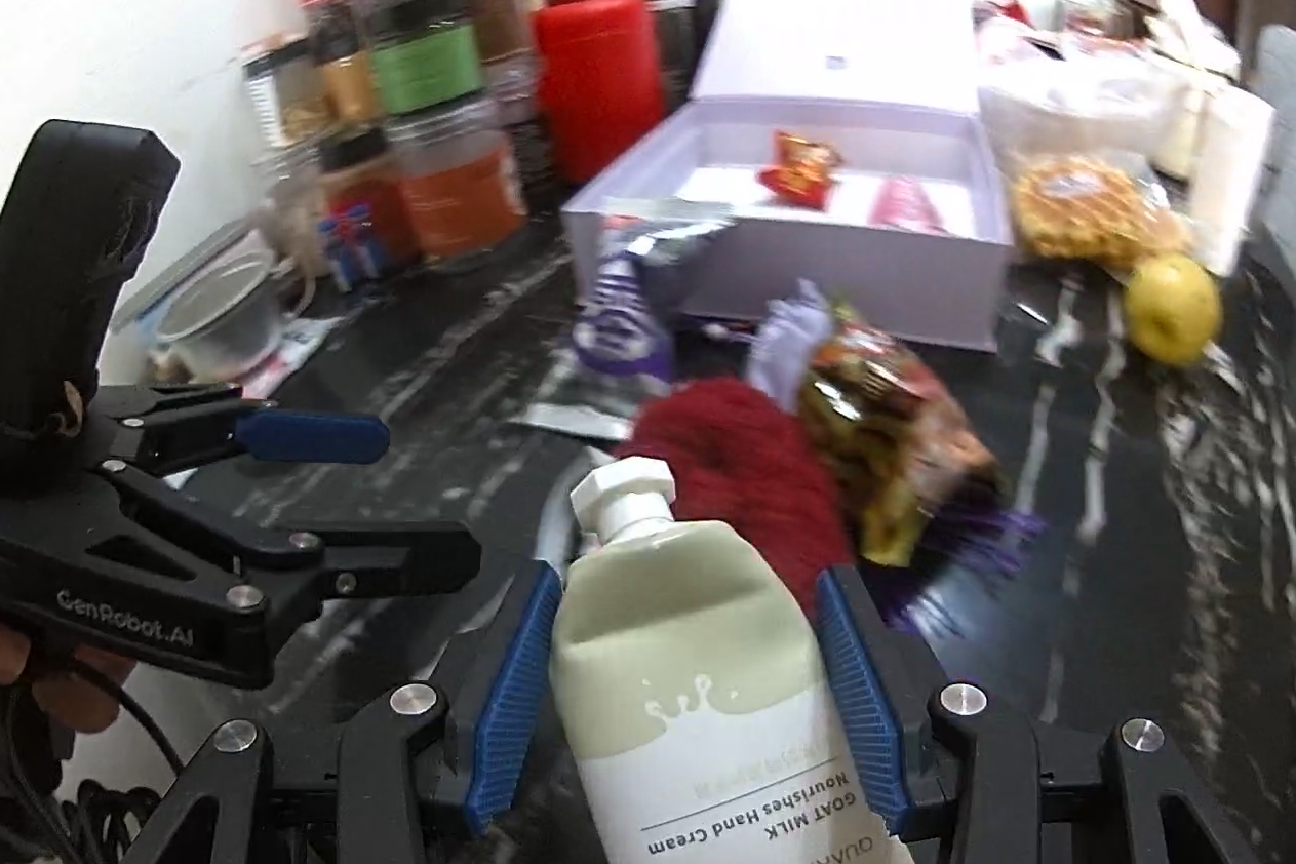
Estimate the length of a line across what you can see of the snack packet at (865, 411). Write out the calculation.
Actual span ≈ 6.3 cm
Edges: (822, 345), (933, 514)
Apparent span = √((933 - 822)² + (514 - 345)²) = 202 px
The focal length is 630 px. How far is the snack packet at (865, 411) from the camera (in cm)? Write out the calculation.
Distance = focal length · actual span / apparent span = 630 · 6.3 / 202 = 19.6 cm
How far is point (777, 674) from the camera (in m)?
0.104
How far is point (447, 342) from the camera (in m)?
0.338
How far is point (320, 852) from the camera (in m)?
0.135
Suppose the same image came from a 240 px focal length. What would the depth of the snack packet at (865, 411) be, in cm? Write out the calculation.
Distance = focal length · actual span / apparent span = 240 · 6.3 / 202 = 7.5 cm
